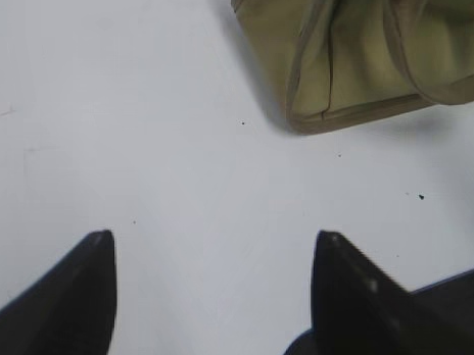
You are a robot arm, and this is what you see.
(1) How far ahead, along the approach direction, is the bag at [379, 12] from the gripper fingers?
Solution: 25 centimetres
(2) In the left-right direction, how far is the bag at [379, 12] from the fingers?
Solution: right: 12 centimetres
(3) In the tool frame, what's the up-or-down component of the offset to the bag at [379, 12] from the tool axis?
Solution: up: 3 centimetres
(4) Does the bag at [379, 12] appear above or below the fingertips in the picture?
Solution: above
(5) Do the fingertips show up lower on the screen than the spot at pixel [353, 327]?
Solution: no
